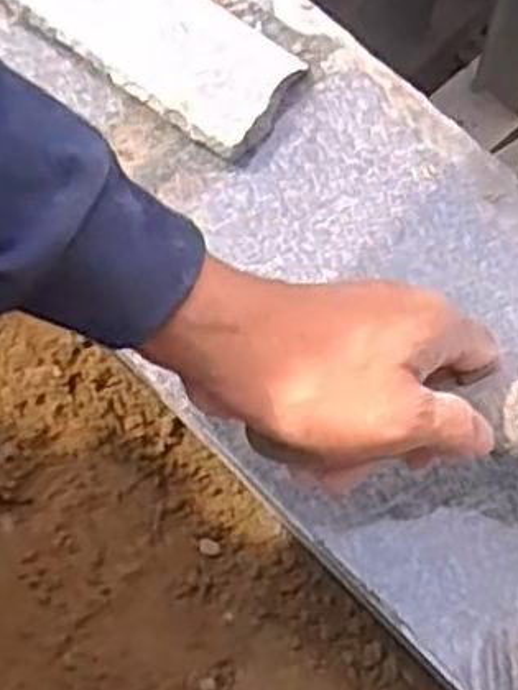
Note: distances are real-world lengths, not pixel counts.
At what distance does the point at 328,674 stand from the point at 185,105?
320 mm

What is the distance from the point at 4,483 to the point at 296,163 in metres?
0.256

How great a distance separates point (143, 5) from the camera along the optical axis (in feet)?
1.863

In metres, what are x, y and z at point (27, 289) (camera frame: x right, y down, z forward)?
(-0.069, -0.017, 0.311)

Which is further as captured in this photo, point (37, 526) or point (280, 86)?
point (37, 526)

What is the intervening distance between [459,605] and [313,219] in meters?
0.212

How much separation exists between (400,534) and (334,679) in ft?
0.391

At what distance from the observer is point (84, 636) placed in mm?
600

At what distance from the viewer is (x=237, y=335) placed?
1.078 feet

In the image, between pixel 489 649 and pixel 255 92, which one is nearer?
pixel 489 649

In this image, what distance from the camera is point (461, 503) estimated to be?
49.7cm

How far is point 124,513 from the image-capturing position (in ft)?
1.998

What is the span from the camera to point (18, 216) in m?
0.297

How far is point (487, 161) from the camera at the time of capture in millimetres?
548

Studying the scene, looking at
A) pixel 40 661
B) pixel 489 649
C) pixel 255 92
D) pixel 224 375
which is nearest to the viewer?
pixel 224 375

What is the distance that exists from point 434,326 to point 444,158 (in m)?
0.218

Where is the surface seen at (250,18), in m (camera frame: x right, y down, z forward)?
(-0.005, -0.189, 0.574)

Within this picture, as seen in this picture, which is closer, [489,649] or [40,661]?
[489,649]

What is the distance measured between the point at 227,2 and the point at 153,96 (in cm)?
8.1

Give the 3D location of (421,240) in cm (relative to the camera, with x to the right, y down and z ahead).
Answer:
(8.8, -5.7, 53.6)

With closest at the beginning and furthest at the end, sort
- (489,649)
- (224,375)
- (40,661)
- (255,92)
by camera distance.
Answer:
1. (224,375)
2. (489,649)
3. (255,92)
4. (40,661)

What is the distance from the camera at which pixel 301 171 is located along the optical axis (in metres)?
0.549

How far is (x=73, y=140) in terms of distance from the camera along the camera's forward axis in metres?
0.305
